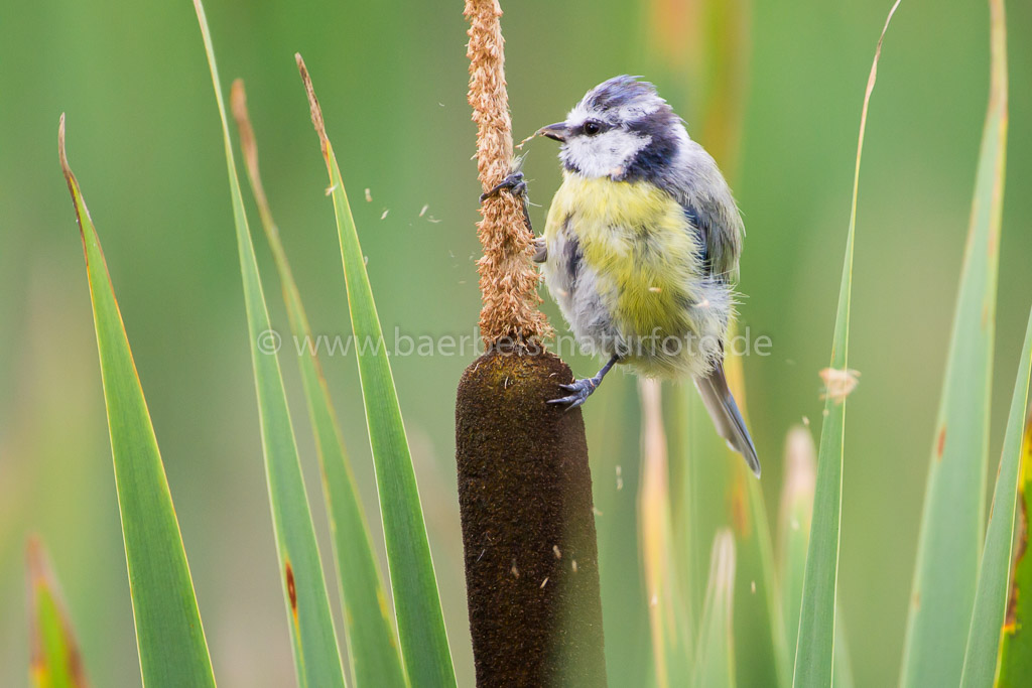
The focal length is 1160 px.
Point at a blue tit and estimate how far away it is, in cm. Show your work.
Position in the image: (644, 247)
Endpoints: (604, 83), (756, 472)
Apparent size = sqrt((756 - 604)^2 + (472 - 83)^2) = 418 px
True size ≈ 10.5 cm
Depth = focal length * true size / apparent size = 1160 * 10.5 / 418 = 29.1 cm
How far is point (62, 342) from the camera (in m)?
0.276
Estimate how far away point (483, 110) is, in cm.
20.9
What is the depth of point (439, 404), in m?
0.322
